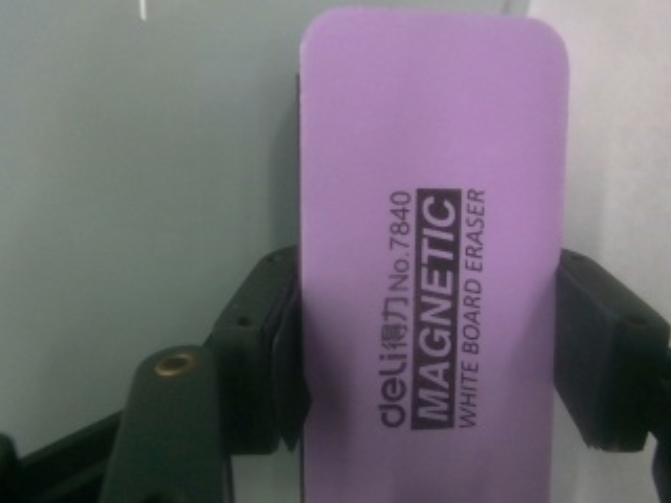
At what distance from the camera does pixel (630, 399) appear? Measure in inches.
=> 2.7 inches
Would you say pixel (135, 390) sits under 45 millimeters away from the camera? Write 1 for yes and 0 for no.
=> 0
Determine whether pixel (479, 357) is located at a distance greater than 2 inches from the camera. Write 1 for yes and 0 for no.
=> 1
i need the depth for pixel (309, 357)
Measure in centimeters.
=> 8.4 centimeters
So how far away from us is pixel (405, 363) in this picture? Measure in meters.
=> 0.083 meters
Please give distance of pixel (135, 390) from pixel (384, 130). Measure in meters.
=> 0.057 meters
